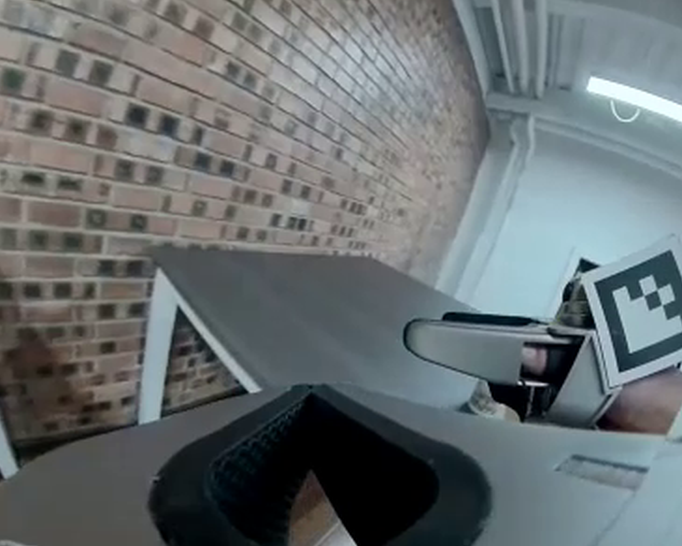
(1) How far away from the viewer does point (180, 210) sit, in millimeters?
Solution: 622
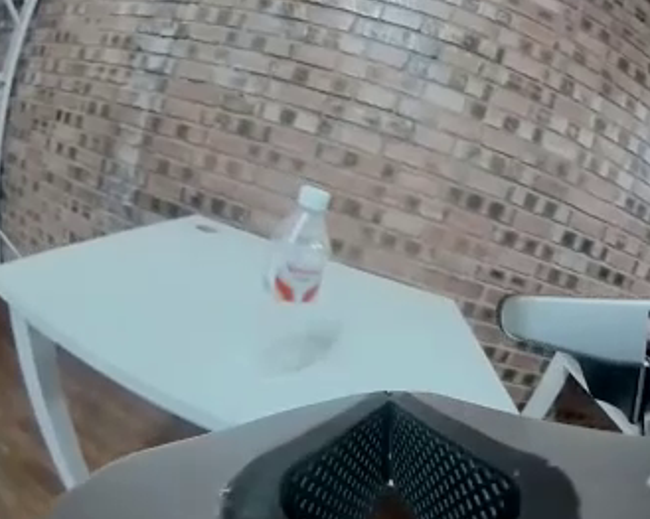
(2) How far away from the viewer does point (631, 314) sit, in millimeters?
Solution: 91
